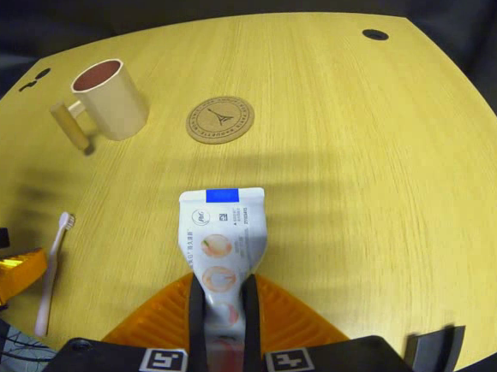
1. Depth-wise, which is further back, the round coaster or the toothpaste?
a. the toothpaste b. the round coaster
b
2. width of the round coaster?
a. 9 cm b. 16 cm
a
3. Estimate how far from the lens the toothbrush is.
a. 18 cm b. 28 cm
b
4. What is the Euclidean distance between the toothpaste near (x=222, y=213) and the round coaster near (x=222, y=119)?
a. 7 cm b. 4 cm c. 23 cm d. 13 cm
c
